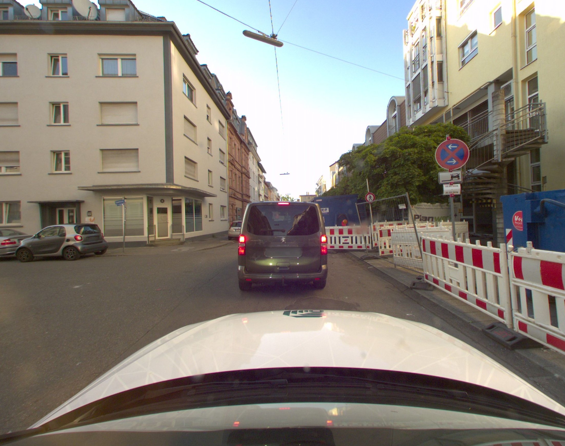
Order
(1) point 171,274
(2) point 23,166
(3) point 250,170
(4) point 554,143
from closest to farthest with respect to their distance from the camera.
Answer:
(1) point 171,274, (4) point 554,143, (2) point 23,166, (3) point 250,170

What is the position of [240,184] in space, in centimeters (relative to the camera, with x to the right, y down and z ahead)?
(-545, -519, 3393)

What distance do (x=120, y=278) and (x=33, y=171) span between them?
13.2m

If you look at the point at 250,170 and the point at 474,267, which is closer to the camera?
the point at 474,267

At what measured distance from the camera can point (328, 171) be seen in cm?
6575

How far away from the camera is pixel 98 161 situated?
591 inches

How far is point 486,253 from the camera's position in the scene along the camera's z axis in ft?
10.3

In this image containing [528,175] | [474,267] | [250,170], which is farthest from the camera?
[250,170]

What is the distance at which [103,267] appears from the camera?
9035 millimetres

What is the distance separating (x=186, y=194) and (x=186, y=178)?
105 cm

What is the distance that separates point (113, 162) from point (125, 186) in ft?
7.88

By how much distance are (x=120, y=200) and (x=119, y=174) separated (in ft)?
4.89

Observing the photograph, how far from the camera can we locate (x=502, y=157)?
26.4 ft

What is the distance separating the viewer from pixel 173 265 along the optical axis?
8.72 metres

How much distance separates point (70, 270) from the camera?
345 inches

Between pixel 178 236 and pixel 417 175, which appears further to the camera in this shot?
pixel 178 236

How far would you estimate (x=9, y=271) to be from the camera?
8.95m

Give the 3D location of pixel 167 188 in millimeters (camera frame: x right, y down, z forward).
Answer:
(-6578, -1971, 14884)

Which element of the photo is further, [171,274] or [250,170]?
[250,170]

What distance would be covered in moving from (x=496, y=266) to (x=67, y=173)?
1965 centimetres

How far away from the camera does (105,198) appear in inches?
596

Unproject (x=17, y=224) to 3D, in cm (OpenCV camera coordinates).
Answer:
(-1505, 8, 1543)

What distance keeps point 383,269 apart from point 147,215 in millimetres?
13636
